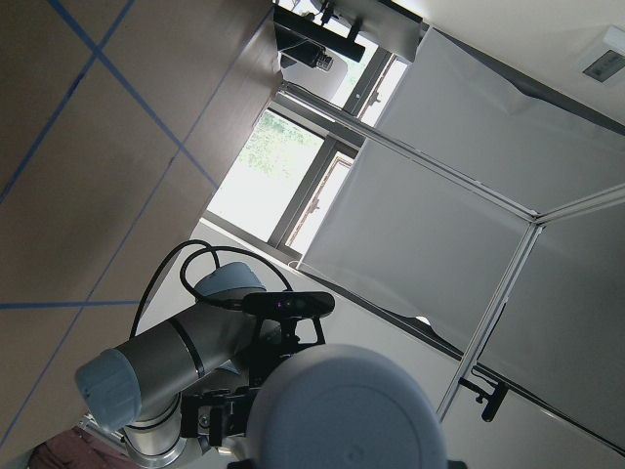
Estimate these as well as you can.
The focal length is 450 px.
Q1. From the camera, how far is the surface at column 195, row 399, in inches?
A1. 12.9 inches

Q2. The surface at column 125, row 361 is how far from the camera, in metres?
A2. 0.457 metres

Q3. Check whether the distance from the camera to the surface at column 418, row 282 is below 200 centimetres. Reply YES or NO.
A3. NO

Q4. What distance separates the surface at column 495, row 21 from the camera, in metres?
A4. 2.450 metres

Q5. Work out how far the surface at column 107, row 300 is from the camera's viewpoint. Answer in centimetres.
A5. 107.7 centimetres

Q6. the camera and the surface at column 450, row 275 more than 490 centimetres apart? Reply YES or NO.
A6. NO

